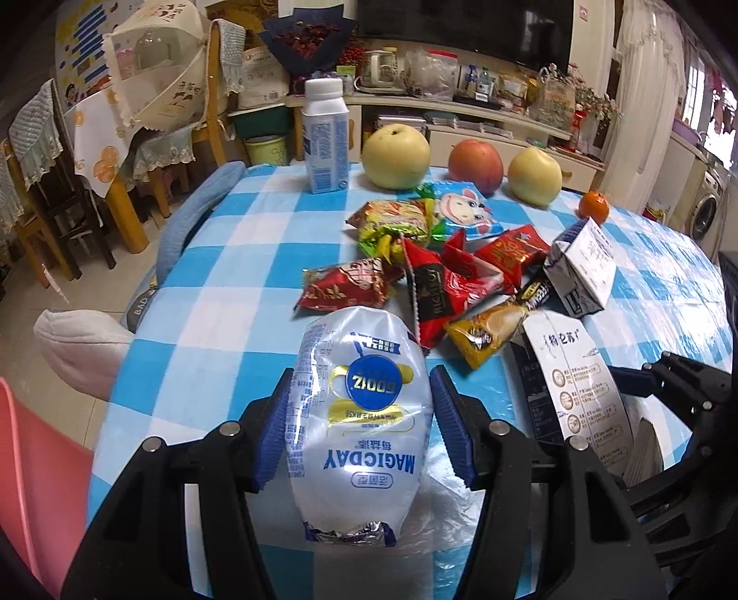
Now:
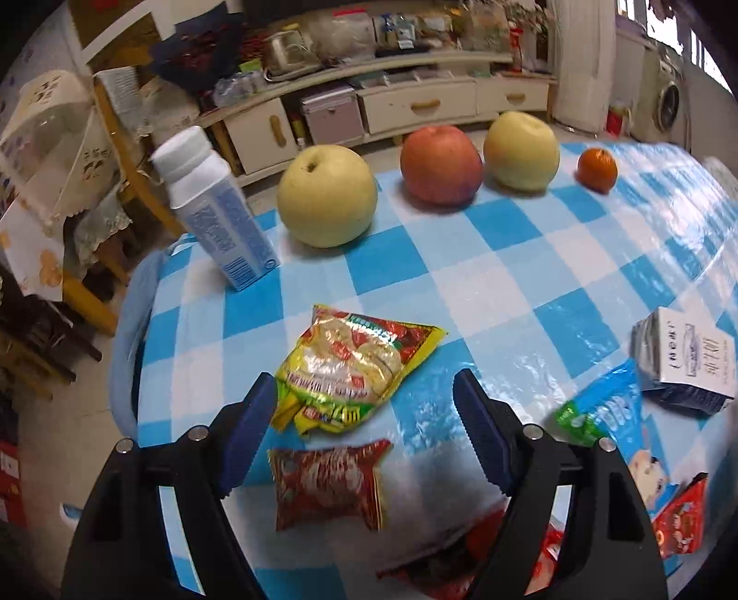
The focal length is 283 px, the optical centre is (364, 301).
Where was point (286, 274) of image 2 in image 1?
[351, 194]
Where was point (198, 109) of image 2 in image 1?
[288, 90]
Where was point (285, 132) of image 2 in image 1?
[355, 138]
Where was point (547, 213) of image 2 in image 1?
[542, 218]
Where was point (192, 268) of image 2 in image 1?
[275, 176]
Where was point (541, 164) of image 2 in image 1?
[545, 184]
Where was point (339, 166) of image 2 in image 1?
[412, 137]
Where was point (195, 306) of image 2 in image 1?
[274, 194]
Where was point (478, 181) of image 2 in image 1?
[498, 181]
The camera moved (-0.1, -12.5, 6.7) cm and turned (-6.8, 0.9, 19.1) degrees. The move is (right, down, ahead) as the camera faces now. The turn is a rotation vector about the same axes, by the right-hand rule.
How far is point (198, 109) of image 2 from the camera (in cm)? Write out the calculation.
In image 1: (288, 90)
Lens distortion: too large to triangulate
Depth by eye: about 84.6 cm
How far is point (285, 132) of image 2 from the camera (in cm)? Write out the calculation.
In image 1: (355, 138)
Lens distortion: too large to triangulate
Depth by eye: about 96.7 cm
